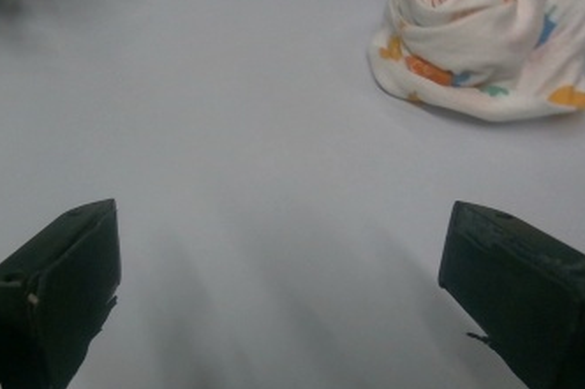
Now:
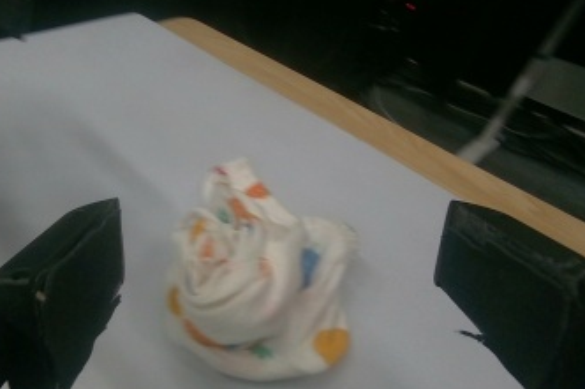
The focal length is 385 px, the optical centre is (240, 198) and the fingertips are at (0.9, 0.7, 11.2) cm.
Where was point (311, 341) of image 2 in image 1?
[548, 95]
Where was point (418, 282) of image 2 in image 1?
out of view
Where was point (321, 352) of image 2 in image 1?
[561, 103]
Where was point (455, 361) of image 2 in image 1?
out of view
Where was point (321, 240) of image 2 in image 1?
[562, 2]
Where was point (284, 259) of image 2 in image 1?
out of view
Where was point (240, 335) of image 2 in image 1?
[483, 54]
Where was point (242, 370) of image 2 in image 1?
[470, 104]
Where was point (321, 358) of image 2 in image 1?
[562, 104]
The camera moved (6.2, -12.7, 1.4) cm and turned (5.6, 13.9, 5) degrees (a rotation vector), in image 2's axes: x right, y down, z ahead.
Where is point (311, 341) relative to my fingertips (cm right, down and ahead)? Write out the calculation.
Same point in image 1: (548, 95)
Lens distortion: small
Corrected for the turn = (548, 95) rotated by (-5.6, -13.9, -5) degrees = (407, 127)
Shift in y = 127 - 341 = -214 px
Pixels from centre = 127 - 198 = -71 px
Depth = (focal length · move down - pixels from centre · move ahead) / shift = (385 · (-12.7) - (-71) · 1.4) / (-214) = (-4889.5 - (-99.4)) / (-214) = -4790.1 / (-214) = 22.4 cm
Right of the camera = (x - centre x) · depth / focal length = (311 - 240) · 22.4 / 385 = 4.1 cm
Down from the camera = (y - centre y) · depth / focal length = (341 - 198) · 22.4 / 385 = 8.3 cm
Offset = (right, down, depth) - fingertips = (4.1, 8.3, 22.4) - (0.9, 0.7, 11.2) = (3.2, 7.6, 11.2) cm
Between the fingers? no
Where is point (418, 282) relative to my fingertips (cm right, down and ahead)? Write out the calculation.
Same point in image 1: out of view, so can't triangulate
Depth by eye ≈ 27.0 cm
Right of the camera ≈ 12.6 cm
Down from the camera ≈ 6.0 cm
Offset = (right, down, depth) - fingertips = (12.6, 6.0, 27.0) - (0.9, 0.7, 11.2) = (11.7, 5.3, 15.8) cm
Between the fingers? no
